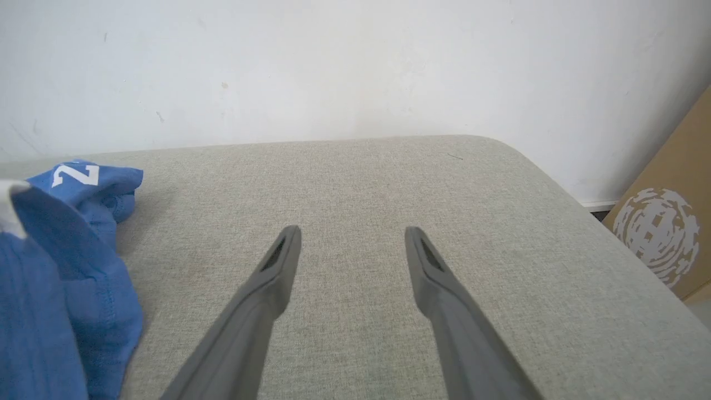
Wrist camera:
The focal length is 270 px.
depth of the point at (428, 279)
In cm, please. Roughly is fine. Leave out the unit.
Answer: 8
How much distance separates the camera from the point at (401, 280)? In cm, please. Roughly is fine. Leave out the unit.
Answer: 20
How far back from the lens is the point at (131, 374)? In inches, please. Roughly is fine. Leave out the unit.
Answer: 6
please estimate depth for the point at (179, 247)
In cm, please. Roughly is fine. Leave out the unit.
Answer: 21
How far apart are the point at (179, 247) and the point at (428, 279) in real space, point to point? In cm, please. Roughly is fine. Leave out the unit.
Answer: 21
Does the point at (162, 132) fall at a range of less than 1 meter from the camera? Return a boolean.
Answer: true
